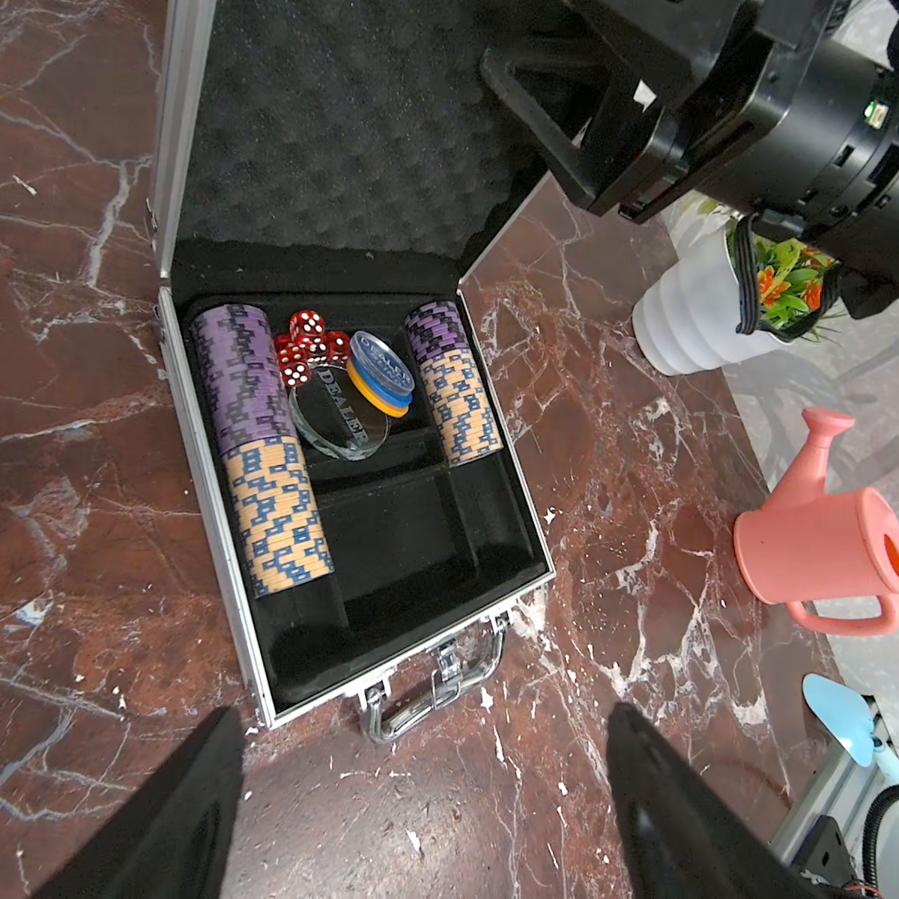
(1) find the forward offset of the chrome handle at (452, 682) from the fingertips along the tool axis
Report lengths in cm.
Solution: 15.6cm.
(2) Does the chrome handle at (452, 682) lie on the left-hand or right-hand side of the gripper?
Solution: Right, judging by the image.
(3) Report the depth value at the poker set case at (347, 166). Report lengths in cm.
Solution: About 24.7cm.
